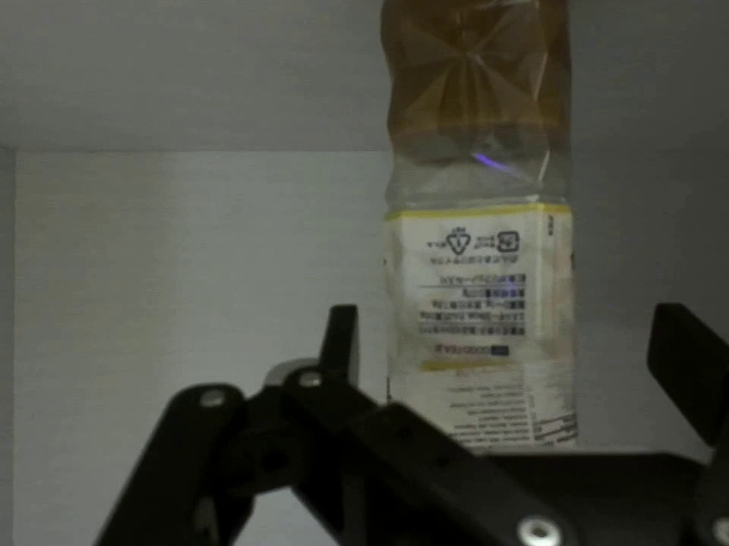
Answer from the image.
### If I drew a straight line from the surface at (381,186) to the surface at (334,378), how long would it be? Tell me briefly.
Around 0.304 m.

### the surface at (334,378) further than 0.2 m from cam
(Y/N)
N.

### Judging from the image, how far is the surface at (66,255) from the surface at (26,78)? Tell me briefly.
About 0.164 m apart.

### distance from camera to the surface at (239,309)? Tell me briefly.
About 0.412 m.

